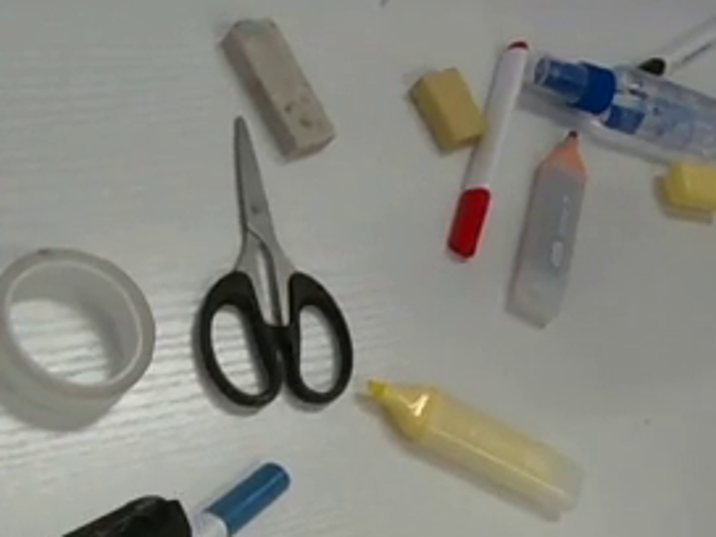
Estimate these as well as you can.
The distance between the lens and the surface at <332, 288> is 41 cm.
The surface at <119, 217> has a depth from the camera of 38 cm.
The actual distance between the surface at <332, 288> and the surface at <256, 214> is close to 4 cm.
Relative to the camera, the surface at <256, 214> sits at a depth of 40 cm.
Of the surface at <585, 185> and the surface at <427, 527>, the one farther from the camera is the surface at <585, 185>.
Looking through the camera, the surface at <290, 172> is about 42 cm away.
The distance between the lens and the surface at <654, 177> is 53 cm.
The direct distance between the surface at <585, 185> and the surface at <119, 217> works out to 23 cm.
